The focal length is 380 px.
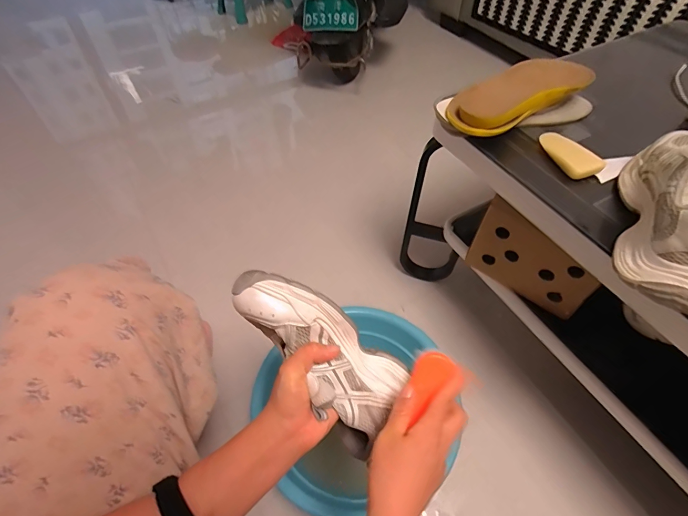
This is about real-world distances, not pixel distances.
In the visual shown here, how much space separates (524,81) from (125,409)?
25.44 inches

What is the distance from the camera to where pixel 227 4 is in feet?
5.978

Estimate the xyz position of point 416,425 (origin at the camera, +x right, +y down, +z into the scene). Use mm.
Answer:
(67, 157, 352)

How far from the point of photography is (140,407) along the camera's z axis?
0.345 meters

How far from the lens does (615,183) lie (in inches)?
19.29

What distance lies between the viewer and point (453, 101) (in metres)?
0.536

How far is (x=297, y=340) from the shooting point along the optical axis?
0.375 meters

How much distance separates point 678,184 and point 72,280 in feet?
1.854

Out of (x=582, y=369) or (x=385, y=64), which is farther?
(x=385, y=64)

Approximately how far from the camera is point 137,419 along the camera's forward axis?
33.8 centimetres

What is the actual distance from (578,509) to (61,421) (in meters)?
0.866

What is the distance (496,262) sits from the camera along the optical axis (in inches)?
26.16

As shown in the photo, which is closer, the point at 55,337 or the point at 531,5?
the point at 55,337

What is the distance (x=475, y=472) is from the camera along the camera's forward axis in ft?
2.276

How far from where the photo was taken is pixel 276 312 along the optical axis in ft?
1.206

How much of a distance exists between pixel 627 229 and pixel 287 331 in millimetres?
393

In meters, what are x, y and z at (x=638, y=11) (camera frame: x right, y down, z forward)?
(0.856, -0.715, 1.095)

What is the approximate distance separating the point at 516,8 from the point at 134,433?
5.689ft

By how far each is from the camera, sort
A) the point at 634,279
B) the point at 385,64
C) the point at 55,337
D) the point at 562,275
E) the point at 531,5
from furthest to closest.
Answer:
the point at 385,64 > the point at 531,5 > the point at 562,275 > the point at 634,279 > the point at 55,337

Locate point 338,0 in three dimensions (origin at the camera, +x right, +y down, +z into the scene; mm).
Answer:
(-18, -795, 1164)

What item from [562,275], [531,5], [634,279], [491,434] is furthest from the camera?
[531,5]

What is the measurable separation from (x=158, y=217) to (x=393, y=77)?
54.22 inches
